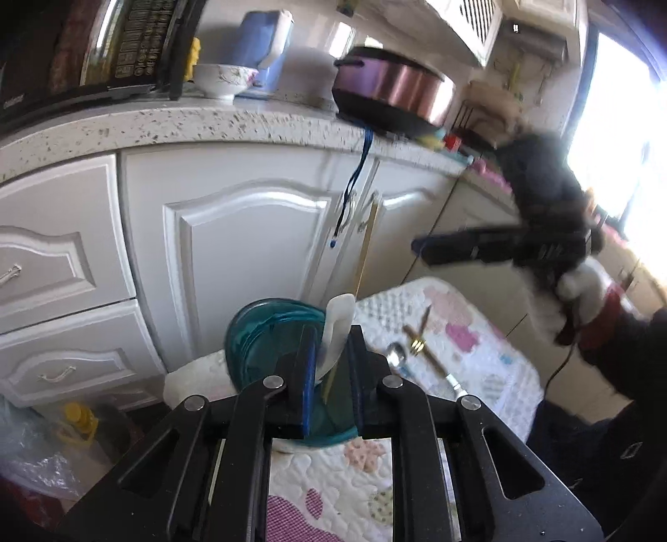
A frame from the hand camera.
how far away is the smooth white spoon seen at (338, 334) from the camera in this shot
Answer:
12.0 cm
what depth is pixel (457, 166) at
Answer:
65.5 cm
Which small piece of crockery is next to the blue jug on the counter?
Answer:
A white bowl with a floral pattern
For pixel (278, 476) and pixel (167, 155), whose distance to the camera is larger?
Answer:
Pixel (167, 155)
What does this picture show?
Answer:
A kitchen with white cabinets and a speckled counter, where a gripper holds a white utensil over a teal container on a patterned cloth, while a person on the right holds another black device.
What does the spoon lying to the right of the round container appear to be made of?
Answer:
Shiny metal
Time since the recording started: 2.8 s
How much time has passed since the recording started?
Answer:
2.8 s
